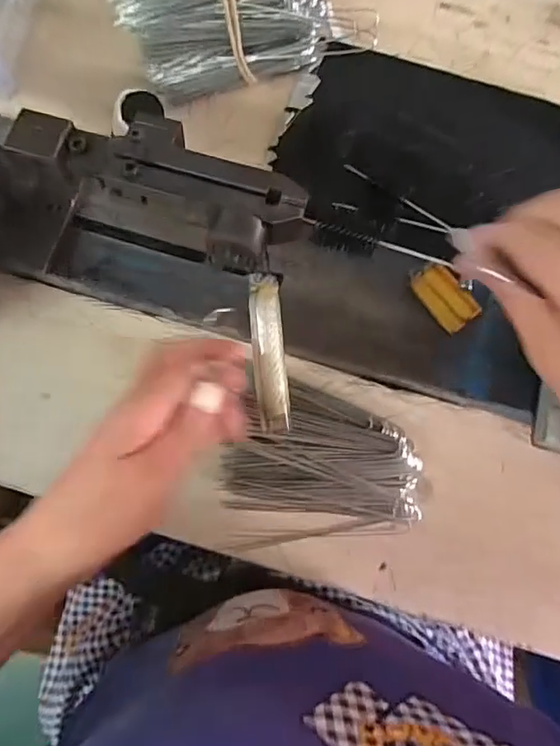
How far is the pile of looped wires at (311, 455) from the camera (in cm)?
39.6
